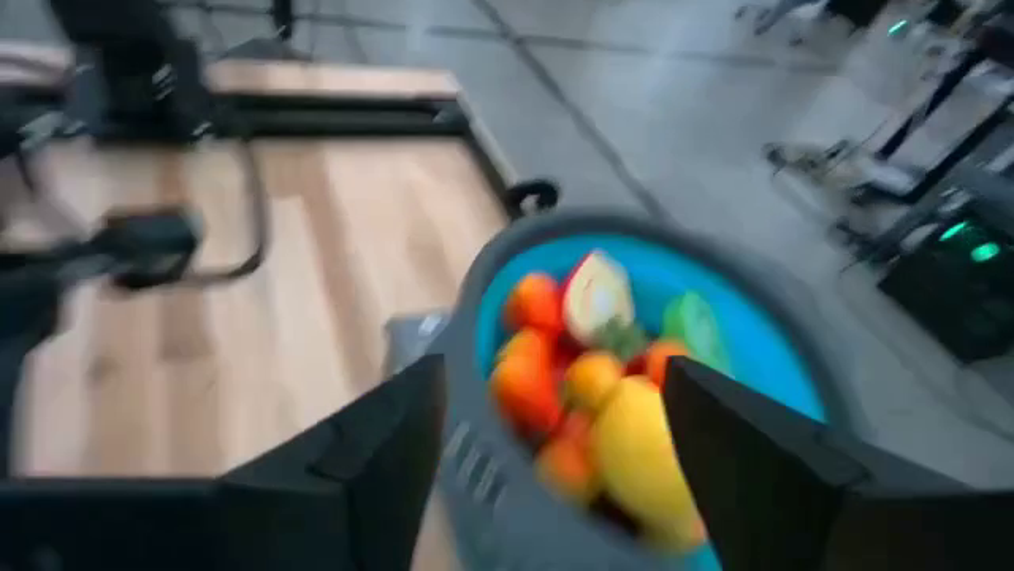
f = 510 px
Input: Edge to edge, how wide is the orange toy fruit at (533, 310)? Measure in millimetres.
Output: Best guess: 28 millimetres.
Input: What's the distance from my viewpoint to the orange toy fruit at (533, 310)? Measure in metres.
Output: Estimated at 0.257 metres.
